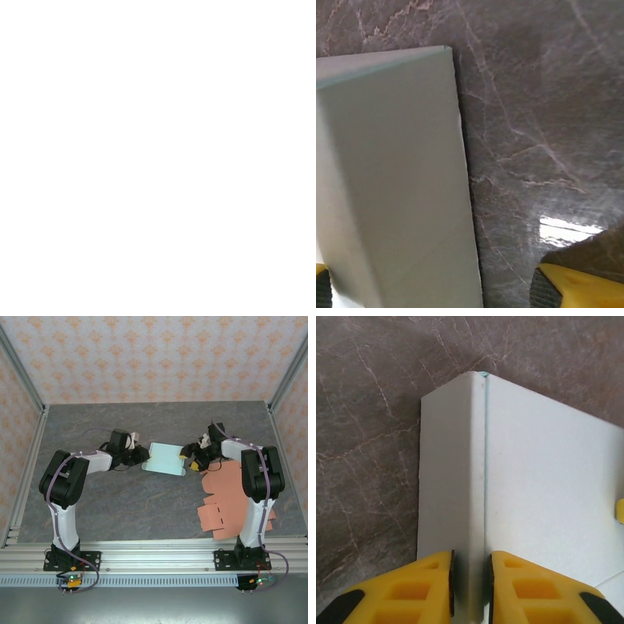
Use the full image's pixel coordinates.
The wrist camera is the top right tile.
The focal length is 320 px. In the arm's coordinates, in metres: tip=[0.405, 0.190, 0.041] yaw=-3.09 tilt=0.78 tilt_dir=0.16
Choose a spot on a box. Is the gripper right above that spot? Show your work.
Box: at (370, 195)
Spot straight below the gripper: (430, 277)
Error right in the image ≈ -0.004 m
Error up in the image ≈ 0.036 m
Image right, in the arm's axes = (cos(yaw), sin(yaw)) = (cos(-3.09), sin(-3.09)) = (-0.999, -0.052)
Image up, in the arm's axes = (-sin(yaw), cos(yaw)) = (0.052, -0.999)
Move = error right · image right + error up · image up = -0.004 · (-0.999, -0.052) + 0.036 · (0.052, -0.999) = (0.006, -0.036) m
New position = tip + move = (0.405, 0.190) + (0.006, -0.036) = (0.411, 0.154) m
Distance to move = √(0.006² + (-0.036)²) = 0.036 m
Lined up (within 0.02 m)? 0.036 ≥ 0.02, so no
